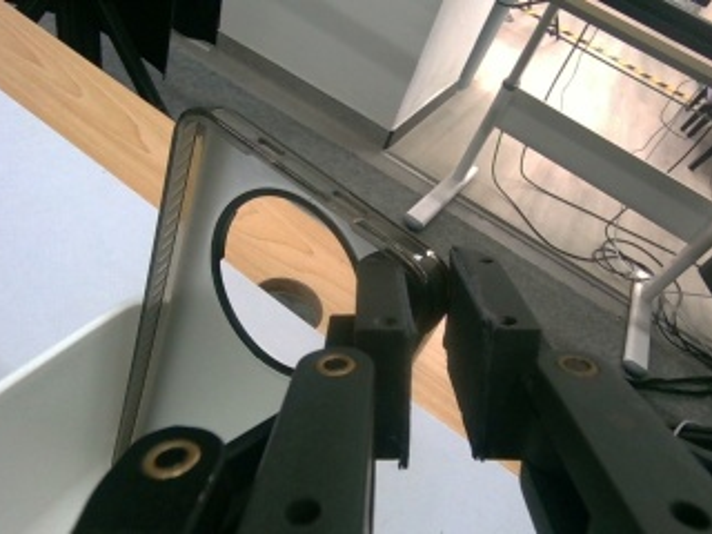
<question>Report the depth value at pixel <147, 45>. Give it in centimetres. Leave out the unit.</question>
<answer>133.5</answer>
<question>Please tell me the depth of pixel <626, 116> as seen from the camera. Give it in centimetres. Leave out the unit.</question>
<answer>265.4</answer>
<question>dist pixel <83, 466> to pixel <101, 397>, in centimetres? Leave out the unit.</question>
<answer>4.4</answer>
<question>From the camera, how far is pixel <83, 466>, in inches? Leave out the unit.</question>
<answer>7.8</answer>
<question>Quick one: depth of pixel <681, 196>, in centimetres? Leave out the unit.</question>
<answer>136.6</answer>
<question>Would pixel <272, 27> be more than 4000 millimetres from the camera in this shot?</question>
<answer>no</answer>
